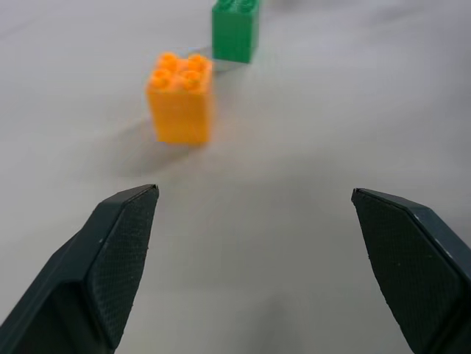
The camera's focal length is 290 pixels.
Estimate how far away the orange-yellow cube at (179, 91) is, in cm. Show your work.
Actual size: about 5.1 cm
Edges: (179, 58), (179, 143)
Size in pixels = 143 - 58 = 85 px
Depth = focal length * actual size / size in pixels = 290 * 5.1 / 85 = 17.4 cm
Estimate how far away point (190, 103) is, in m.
0.161
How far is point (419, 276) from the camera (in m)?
0.067
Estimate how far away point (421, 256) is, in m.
0.067
